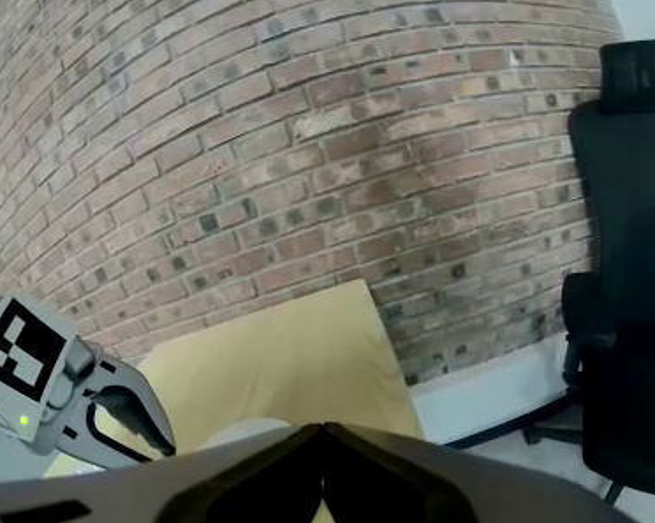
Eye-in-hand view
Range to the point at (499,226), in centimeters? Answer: 60 cm
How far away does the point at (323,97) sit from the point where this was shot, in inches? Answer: 21 in
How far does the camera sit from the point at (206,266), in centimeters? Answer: 62 cm
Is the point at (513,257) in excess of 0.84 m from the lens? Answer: nope
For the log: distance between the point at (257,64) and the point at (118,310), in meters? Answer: 0.74 m
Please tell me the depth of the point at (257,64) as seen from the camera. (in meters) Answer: 0.49 m
